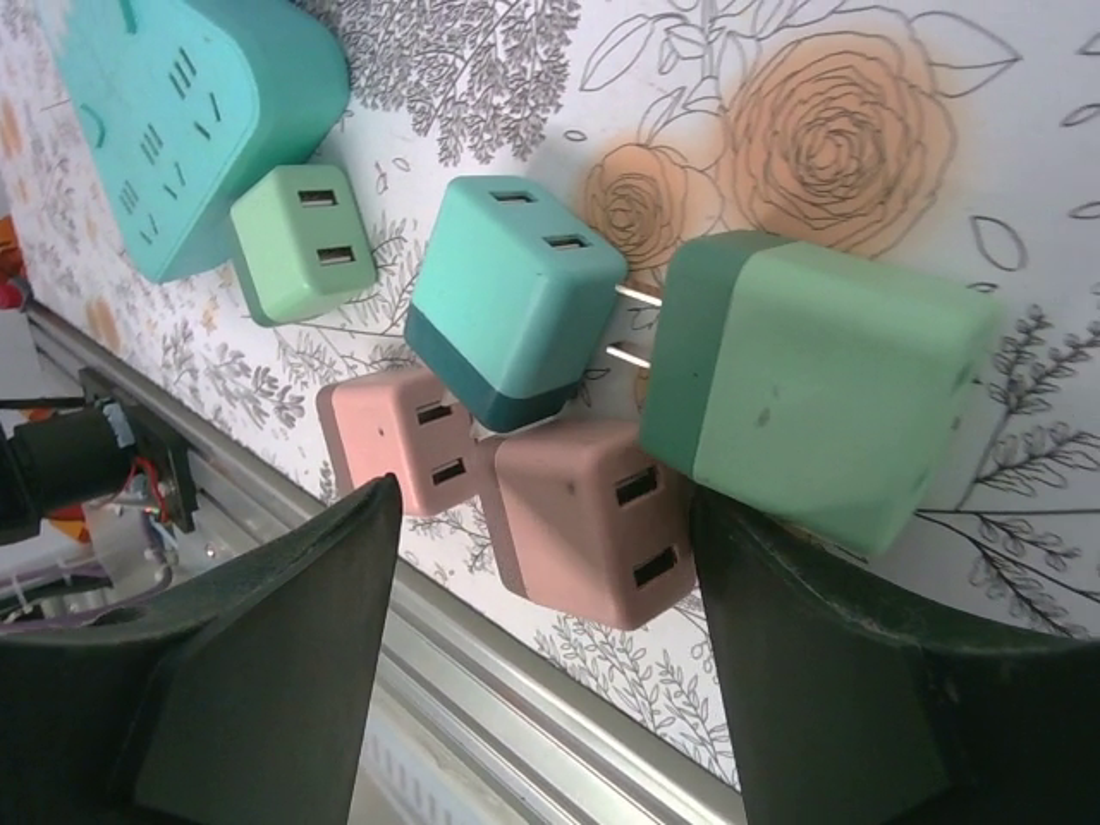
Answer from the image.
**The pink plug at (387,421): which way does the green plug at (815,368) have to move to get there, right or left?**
left

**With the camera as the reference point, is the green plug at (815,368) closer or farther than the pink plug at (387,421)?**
closer

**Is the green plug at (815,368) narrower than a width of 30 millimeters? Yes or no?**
no

